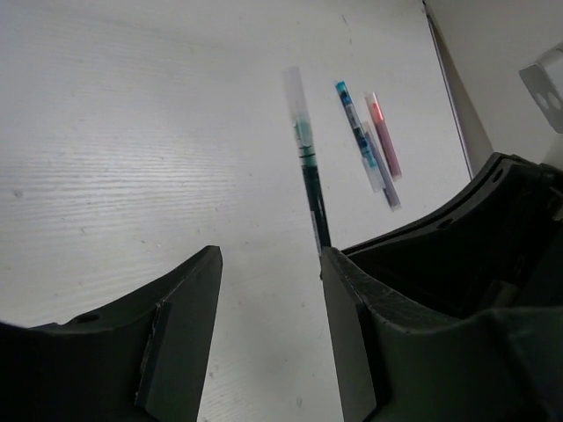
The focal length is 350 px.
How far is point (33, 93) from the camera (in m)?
0.23
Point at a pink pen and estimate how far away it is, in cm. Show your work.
Position in the image: (372, 101)
Edge pixels: (369, 94), (397, 177)
Size in the image = sqrt((397 - 369)^2 + (177 - 94)^2) = 88 px
Real size ≈ 12.0 cm
Depth = focal length * real size / size in the image = 350 * 12.0 / 88 = 47.7 cm
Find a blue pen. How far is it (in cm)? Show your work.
Position in the image: (370, 164)
Edge pixels: (339, 82), (380, 190)
Size in the image = sqrt((380 - 339)^2 + (190 - 82)^2) = 116 px
Real size ≈ 14.4 cm
Depth = focal length * real size / size in the image = 350 * 14.4 / 116 = 43.4 cm
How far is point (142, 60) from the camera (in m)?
0.28
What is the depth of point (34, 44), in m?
0.23
